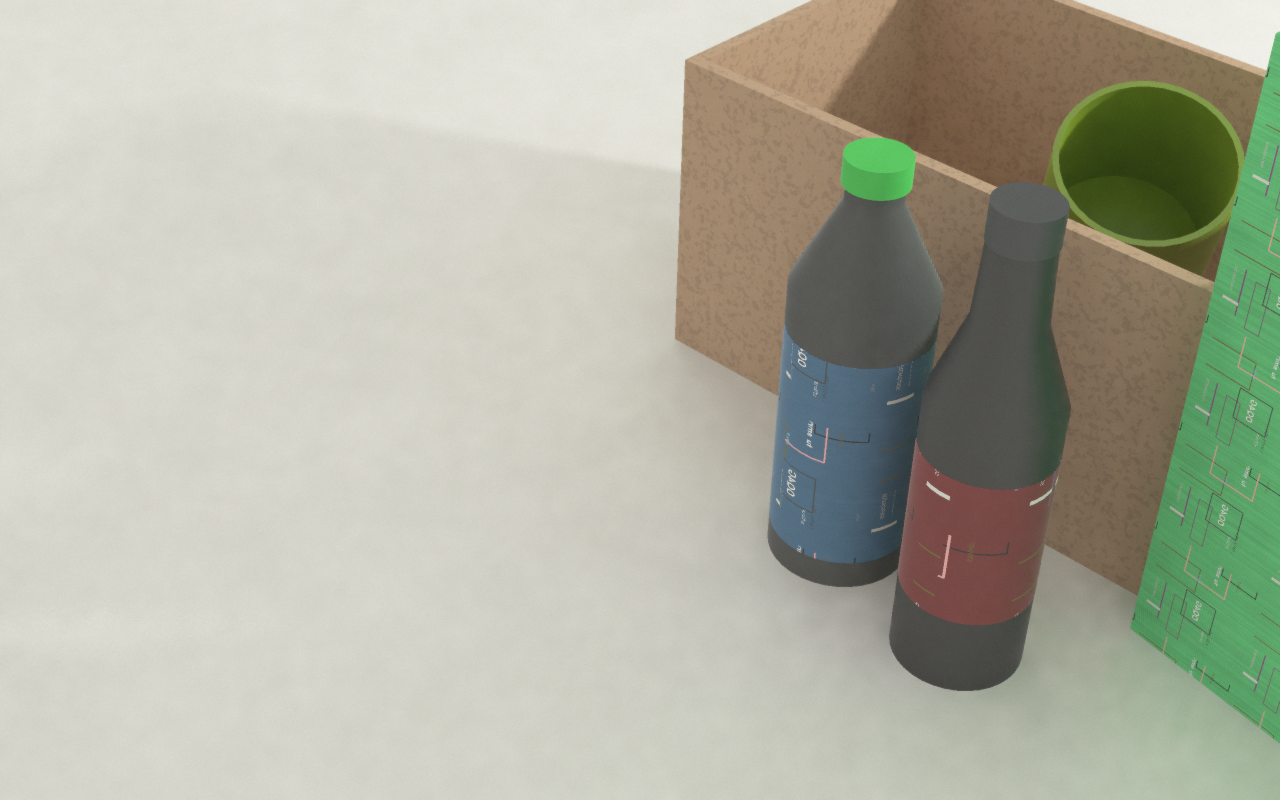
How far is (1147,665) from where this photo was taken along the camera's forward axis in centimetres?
82.8

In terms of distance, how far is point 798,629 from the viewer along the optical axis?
0.842m

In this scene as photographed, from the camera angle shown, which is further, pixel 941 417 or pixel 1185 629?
pixel 1185 629

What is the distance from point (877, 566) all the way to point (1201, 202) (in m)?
0.246

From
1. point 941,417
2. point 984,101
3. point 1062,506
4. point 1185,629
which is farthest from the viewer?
point 984,101

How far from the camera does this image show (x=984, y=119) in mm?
1054

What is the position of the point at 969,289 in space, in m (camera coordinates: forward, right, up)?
(0.855, 0.152, 0.051)

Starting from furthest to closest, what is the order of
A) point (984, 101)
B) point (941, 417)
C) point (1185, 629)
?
point (984, 101) → point (1185, 629) → point (941, 417)

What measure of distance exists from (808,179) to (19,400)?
1.399 feet

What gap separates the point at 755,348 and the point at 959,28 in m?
0.224

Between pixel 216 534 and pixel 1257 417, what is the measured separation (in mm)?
477

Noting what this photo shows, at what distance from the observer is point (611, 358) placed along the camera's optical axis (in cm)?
100.9

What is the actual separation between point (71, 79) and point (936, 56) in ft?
1.937

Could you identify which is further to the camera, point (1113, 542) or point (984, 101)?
point (984, 101)

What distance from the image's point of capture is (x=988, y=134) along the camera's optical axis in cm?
105.6

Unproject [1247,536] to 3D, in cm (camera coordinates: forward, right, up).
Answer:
(76.5, 25.1, -5.6)

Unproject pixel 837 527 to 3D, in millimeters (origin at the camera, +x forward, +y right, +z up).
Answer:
(844, 90, -58)

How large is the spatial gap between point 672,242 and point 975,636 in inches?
15.28

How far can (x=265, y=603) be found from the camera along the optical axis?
2.787 ft

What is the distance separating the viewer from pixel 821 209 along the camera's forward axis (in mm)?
901

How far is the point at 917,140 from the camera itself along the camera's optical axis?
3.594 ft

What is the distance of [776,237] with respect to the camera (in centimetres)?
93.2
